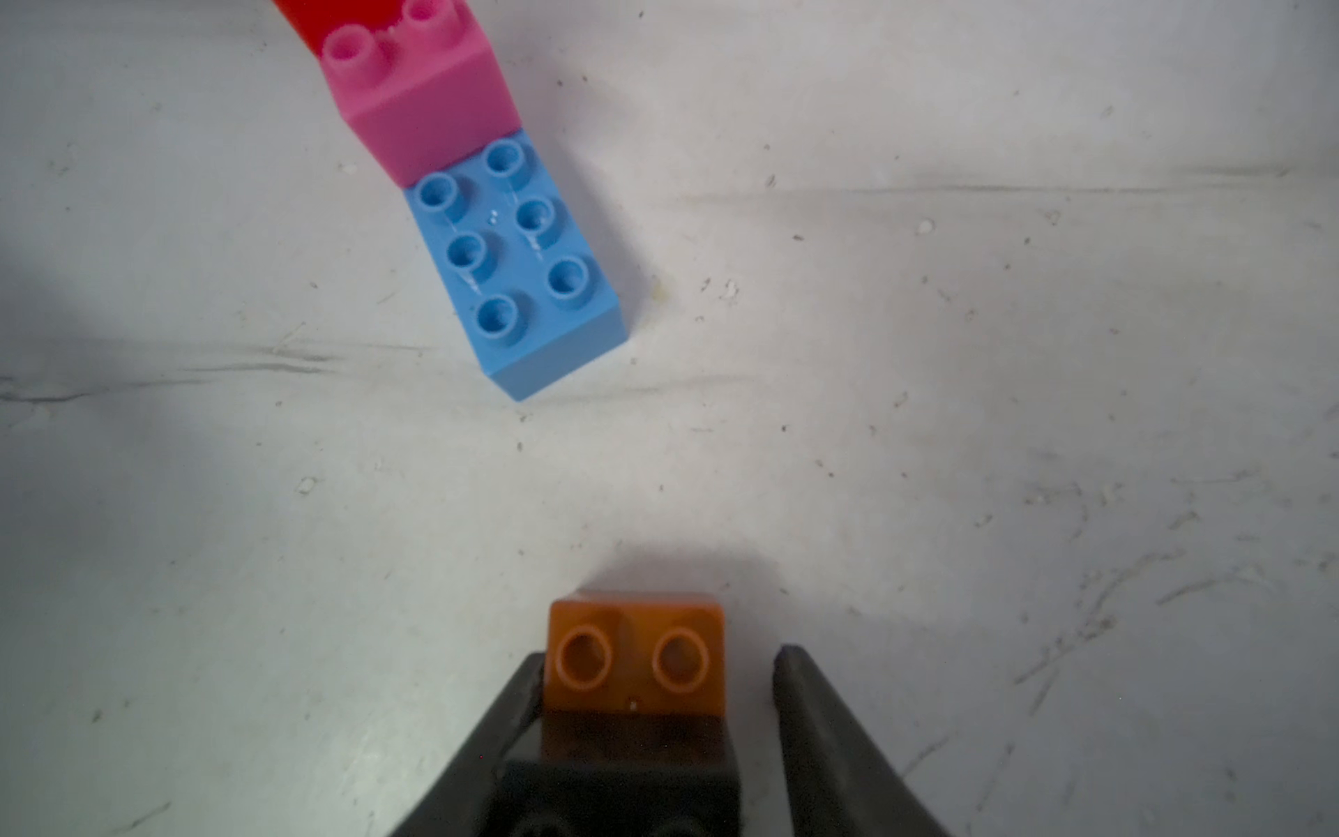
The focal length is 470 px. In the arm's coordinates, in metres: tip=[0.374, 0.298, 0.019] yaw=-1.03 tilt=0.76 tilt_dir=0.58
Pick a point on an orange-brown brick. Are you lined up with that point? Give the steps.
Orange-brown brick: at (636, 653)
Going straight down, the gripper lands at: (664, 677)
Offset right in the image ≈ -0.004 m
Offset up in the image ≈ 0.006 m
Image right, in the arm's axes = (cos(yaw), sin(yaw)) = (cos(-1.03), sin(-1.03)) = (0.515, -0.857)
Image up, in the arm's axes = (-sin(yaw), cos(yaw)) = (0.857, 0.515)
Move = offset right × image right + offset up × image up = -0.004 × (0.515, -0.857) + 0.006 × (0.857, 0.515) = (0.003, 0.007) m
Goal = tip + move = (0.374, 0.298) + (0.003, 0.007) = (0.377, 0.305) m
Length of the move = √(0.003² + 0.007²) = 0.008 m
Lined up (within 0.02 m)? 0.008 < 0.02, so yes
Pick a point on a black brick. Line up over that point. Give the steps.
Black brick: at (622, 789)
Going straight down, the gripper lands at: (664, 677)
Offset right in the image ≈ -0.005 m
Offset up in the image ≈ -0.006 m
Image right, in the arm's axes = (cos(yaw), sin(yaw)) = (cos(-1.03), sin(-1.03)) = (0.515, -0.857)
Image up, in the arm's axes = (-sin(yaw), cos(yaw)) = (0.857, 0.515)
Move = offset right × image right + offset up × image up = -0.005 × (0.515, -0.857) + (-0.006) × (0.857, 0.515) = (-0.008, 0.001) m
Goal = tip + move = (0.374, 0.298) + (-0.008, 0.001) = (0.366, 0.299) m
Length of the move = √((-0.008)² + 0.001²) = 0.008 m
Lined up to begin with (within 0.02 m)? 0.008 < 0.02, so yes
